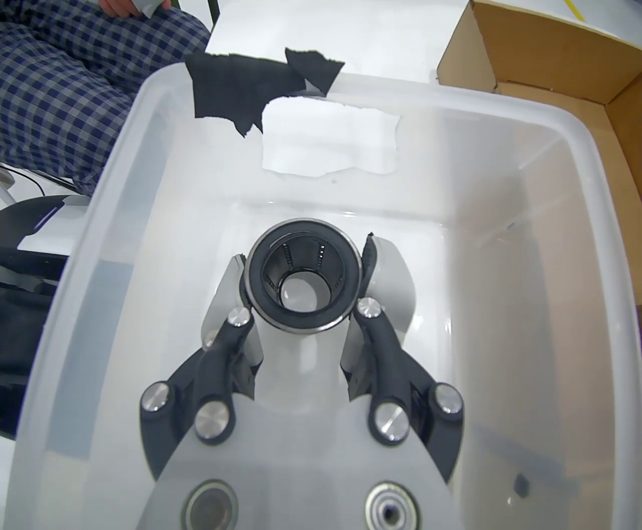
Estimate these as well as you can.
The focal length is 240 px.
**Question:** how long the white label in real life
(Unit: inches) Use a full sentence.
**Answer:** The maximum extent of the white label is roughly 2.7 in.

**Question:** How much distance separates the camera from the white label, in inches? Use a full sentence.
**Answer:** The z-distance from the camera to the white label is 5.0 in.

